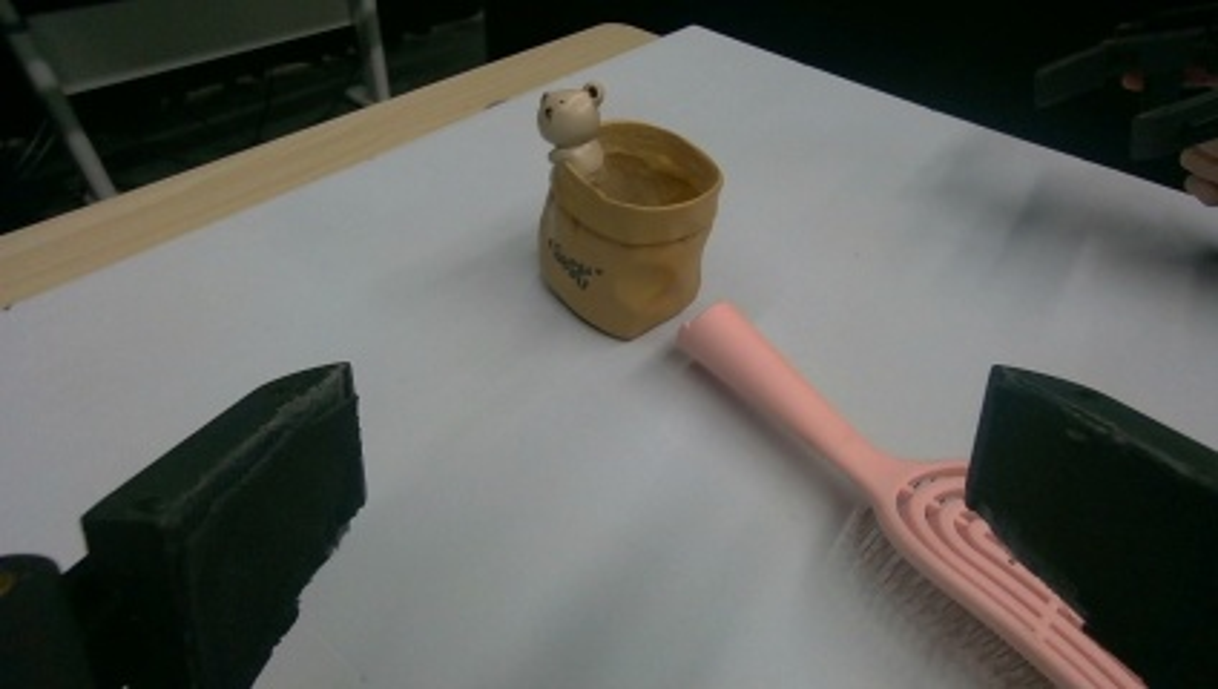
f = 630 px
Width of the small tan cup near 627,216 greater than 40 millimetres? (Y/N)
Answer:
Y.
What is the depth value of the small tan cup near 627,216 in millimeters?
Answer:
257 millimetres.
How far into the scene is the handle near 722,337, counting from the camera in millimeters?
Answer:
271 millimetres.
